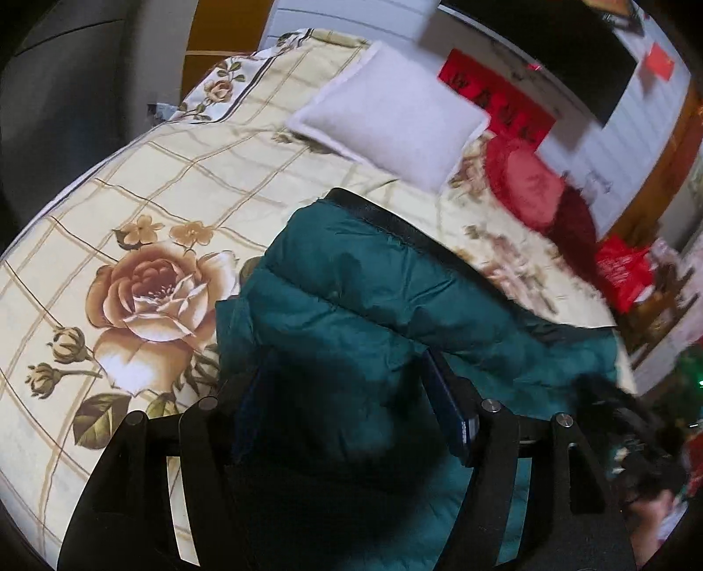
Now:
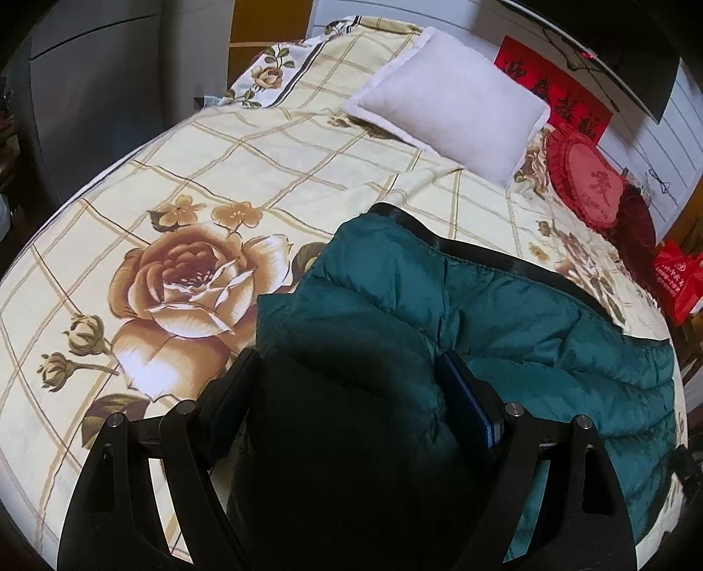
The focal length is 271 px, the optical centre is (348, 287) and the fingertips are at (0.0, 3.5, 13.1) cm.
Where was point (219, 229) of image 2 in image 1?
[177, 247]
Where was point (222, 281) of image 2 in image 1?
[182, 293]
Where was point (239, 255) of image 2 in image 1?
[195, 270]
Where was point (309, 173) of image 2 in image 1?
[253, 192]
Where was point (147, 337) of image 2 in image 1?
[124, 343]
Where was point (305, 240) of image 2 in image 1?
[249, 255]
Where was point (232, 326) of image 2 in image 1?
[193, 330]
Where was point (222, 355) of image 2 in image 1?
[187, 354]
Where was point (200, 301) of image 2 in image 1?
[165, 311]
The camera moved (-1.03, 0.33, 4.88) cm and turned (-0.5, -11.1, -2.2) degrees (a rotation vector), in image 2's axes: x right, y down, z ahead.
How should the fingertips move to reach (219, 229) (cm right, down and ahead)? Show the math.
Match in image 1: (177, 247)
Lens distortion: too large to triangulate
Estimated depth ≈ 23.6 cm
Right of the camera ≈ -12.3 cm
Down from the camera ≈ -5.6 cm
From the fingertips = (right, down, depth) − fingertips = (-12.3, -5.6, 23.6) − (0.0, 3.5, 13.1) = (-12.3, -9.1, 10.5) cm
Between the fingers? no
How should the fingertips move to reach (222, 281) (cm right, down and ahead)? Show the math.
Match in image 1: (182, 293)
Lens distortion: too large to triangulate
Estimated depth ≈ 20.4 cm
Right of the camera ≈ -10.3 cm
Down from the camera ≈ -0.5 cm
From the fingertips = (right, down, depth) − fingertips = (-10.3, -0.5, 20.4) − (0.0, 3.5, 13.1) = (-10.3, -4.0, 7.3) cm
Between the fingers? no
